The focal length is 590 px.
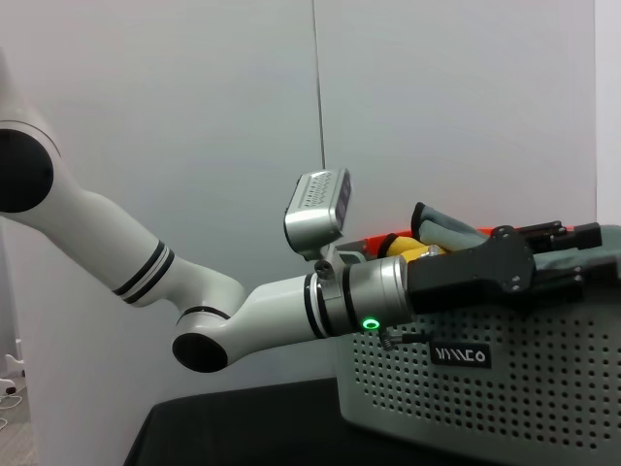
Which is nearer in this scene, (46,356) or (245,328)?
(245,328)

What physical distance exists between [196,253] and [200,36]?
0.266 m

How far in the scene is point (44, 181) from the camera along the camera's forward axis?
436 millimetres

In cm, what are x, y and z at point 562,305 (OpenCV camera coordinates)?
(19.5, 5.6, 47.1)

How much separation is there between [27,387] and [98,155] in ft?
0.991

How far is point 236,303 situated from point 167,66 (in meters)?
0.341

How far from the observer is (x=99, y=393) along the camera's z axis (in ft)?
2.446

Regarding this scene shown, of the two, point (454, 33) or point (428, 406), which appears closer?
point (428, 406)

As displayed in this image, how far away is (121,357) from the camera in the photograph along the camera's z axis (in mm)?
744

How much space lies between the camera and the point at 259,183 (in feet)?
2.441

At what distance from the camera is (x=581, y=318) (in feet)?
1.527

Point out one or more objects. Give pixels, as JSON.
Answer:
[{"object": "towel", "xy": [441, 234]}]

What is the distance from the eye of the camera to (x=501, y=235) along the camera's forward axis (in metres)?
0.462

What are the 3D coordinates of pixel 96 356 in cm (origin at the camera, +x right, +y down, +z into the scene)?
(-27.5, 15.2, 74.0)

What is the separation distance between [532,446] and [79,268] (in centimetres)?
54.1

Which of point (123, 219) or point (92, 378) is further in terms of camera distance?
point (92, 378)

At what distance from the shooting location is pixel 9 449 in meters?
1.852

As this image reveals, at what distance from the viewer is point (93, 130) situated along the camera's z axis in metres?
0.715
